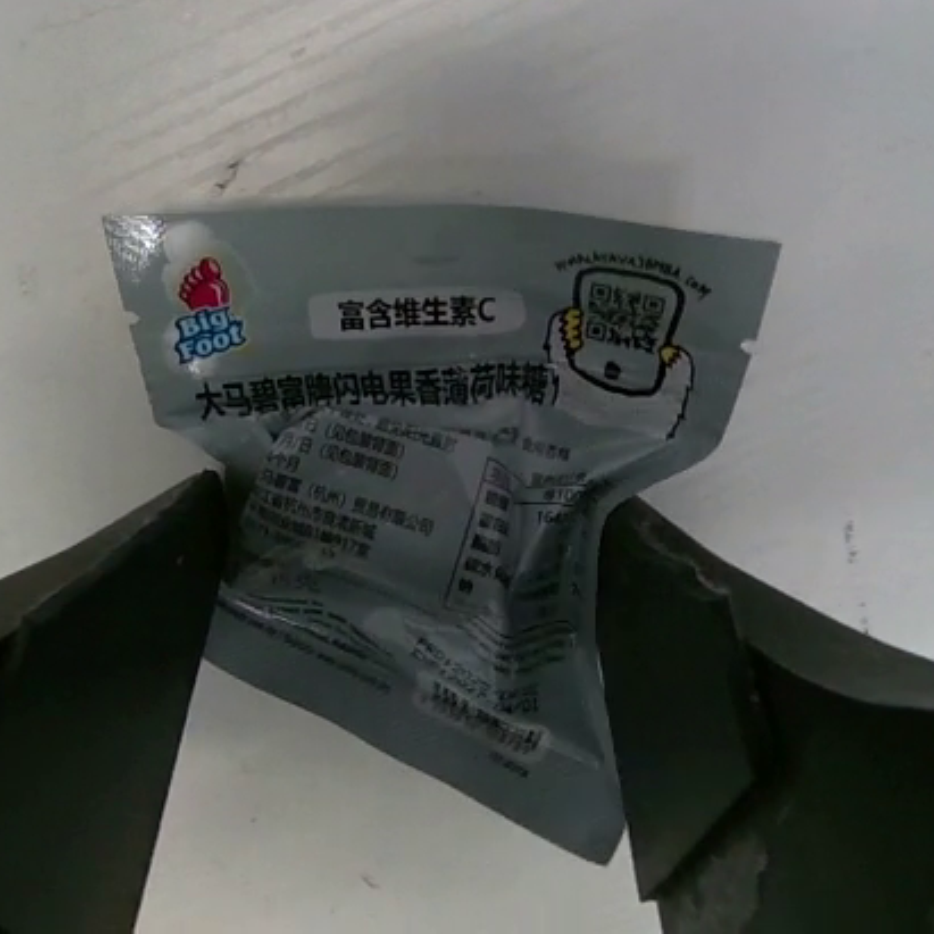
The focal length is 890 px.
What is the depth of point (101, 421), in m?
0.146
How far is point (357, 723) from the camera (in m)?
0.134
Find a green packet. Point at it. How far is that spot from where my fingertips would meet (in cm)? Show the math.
Where the fingertips would meet: at (403, 501), depth ≈ 14.9 cm
Green packet: at (428, 394), depth ≈ 13.1 cm
Forward = object depth - fingertip depth = 13.1 - 14.9 = -1.8 cm
Right of the fingertips ≈ 0.4 cm
Down from the fingertips ≈ -1.8 cm
Distance = sqrt(forward^2 + right^2 + down^2) = sqrt((-1.8)^2 + 0.4^2 + (-1.8)^2) = 2.6 cm
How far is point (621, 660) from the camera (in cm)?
12.2
